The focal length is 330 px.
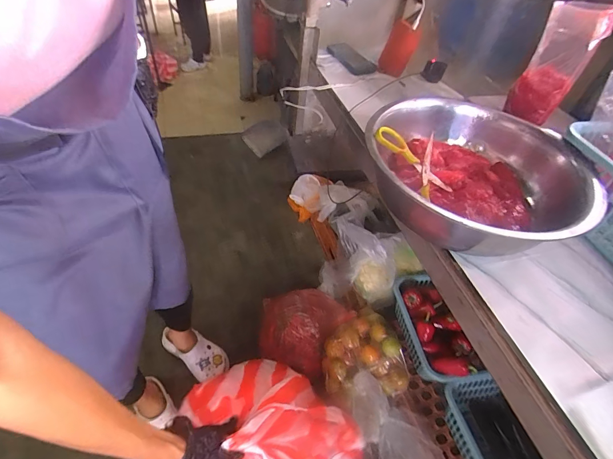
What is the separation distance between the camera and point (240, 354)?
1037 mm

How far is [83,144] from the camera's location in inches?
15.92

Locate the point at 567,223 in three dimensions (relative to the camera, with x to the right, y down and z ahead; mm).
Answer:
(388, -7, 495)

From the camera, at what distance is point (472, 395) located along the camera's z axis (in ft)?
2.839

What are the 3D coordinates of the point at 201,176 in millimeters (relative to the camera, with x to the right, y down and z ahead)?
(-515, -252, 1600)

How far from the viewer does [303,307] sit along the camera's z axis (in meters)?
0.951

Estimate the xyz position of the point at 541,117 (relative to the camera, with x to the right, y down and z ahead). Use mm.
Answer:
(455, -215, 655)

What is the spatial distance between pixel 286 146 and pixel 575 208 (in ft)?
5.371

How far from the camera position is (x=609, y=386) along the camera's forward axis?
0.404 m

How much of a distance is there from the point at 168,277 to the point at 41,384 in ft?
1.172

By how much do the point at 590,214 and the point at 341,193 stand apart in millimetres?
790

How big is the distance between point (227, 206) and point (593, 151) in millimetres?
1263

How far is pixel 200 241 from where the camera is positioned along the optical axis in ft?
4.284

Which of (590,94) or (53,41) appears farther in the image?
(590,94)

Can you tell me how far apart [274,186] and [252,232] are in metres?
0.369

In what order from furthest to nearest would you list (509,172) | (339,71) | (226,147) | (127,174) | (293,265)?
1. (226,147)
2. (293,265)
3. (339,71)
4. (509,172)
5. (127,174)

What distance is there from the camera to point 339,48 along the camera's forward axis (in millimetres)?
1006

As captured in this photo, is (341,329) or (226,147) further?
(226,147)

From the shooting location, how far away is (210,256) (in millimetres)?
1274

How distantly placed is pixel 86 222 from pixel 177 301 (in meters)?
0.268

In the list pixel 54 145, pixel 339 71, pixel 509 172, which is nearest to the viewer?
pixel 54 145

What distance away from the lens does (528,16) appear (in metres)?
0.742

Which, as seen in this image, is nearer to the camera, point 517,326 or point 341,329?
point 517,326
